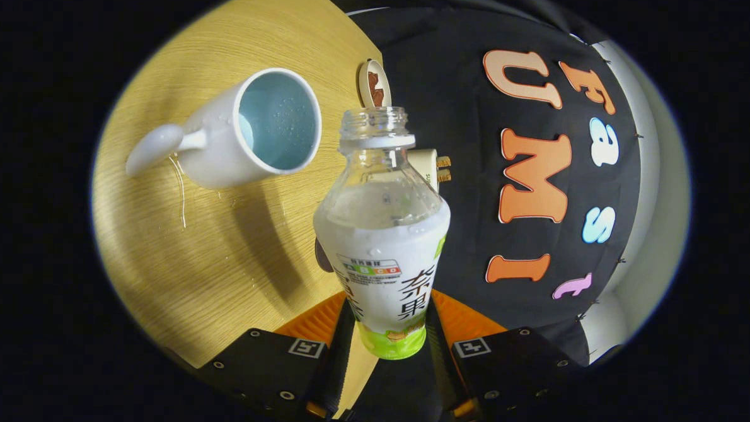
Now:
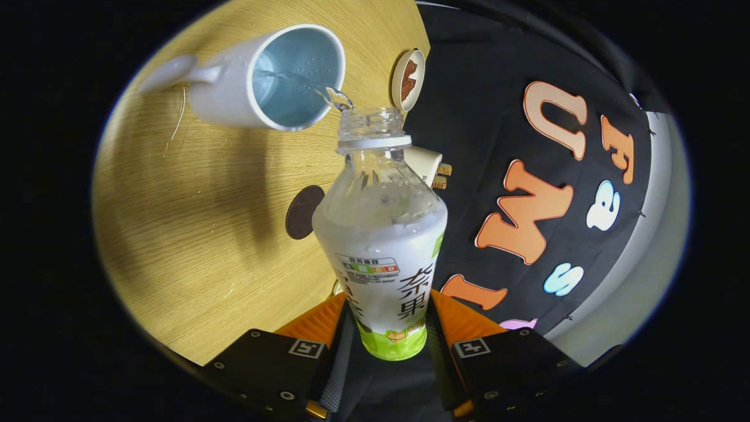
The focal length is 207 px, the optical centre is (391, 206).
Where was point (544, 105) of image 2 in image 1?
[506, 70]
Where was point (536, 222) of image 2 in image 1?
[548, 179]
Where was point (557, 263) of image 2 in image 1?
[586, 211]
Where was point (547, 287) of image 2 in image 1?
[587, 238]
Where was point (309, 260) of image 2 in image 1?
hidden
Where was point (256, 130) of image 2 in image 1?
[259, 183]
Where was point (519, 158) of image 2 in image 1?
[507, 126]
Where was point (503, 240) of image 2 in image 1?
[525, 208]
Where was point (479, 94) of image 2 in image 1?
[442, 81]
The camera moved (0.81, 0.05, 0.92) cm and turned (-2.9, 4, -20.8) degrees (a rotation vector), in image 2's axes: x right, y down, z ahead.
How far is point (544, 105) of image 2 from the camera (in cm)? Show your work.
Match in image 1: (506, 70)
Lens distortion: too large to triangulate
Depth by eye ~ 51.2 cm
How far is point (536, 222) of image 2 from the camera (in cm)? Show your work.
Match in image 1: (548, 179)
Lens distortion: too large to triangulate
Depth by eye ~ 60.4 cm
